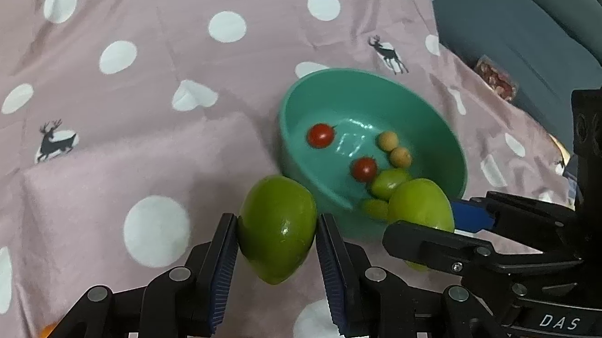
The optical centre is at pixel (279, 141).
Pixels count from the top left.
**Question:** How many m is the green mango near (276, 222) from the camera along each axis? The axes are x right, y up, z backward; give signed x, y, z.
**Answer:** -0.001, -0.029, -0.106

